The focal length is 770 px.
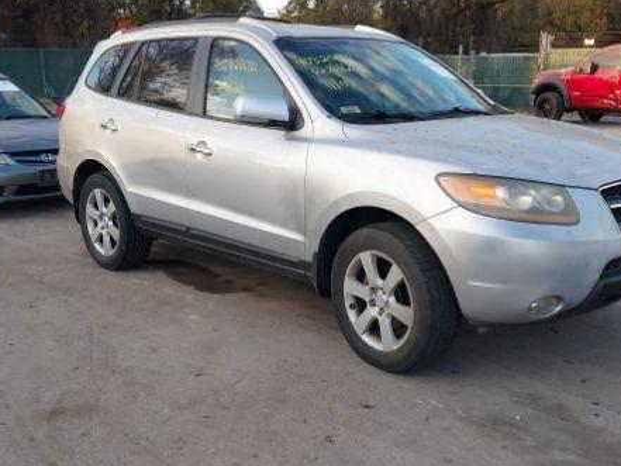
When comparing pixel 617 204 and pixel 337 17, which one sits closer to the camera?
pixel 617 204

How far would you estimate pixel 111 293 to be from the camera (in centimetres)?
544

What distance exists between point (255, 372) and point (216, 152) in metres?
1.43

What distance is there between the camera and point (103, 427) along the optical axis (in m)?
3.47

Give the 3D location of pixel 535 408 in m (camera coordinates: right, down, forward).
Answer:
(1.06, 0.83, 3.60)

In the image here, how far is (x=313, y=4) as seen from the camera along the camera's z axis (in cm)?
4574

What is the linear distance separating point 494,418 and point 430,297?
2.08 feet

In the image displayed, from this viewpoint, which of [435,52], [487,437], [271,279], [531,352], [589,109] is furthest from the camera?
[435,52]

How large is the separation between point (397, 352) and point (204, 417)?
102cm

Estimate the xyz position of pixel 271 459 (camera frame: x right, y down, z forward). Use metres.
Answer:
(-0.16, 0.94, 3.18)

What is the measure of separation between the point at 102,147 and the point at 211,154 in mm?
1339

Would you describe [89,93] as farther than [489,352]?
Yes

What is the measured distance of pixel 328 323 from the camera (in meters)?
4.79

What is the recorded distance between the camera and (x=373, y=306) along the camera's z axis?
13.1ft

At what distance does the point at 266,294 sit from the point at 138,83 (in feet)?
5.78

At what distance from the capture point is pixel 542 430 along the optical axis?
3.40 metres

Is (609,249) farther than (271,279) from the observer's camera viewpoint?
No

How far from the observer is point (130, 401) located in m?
3.72

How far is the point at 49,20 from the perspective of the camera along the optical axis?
29166 mm

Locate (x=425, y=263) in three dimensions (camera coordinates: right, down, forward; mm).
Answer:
(555, 149, 3705)

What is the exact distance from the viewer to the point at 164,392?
3.83 metres

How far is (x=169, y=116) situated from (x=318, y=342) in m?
1.85

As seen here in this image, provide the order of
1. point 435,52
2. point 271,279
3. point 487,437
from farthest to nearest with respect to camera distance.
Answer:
point 435,52
point 271,279
point 487,437
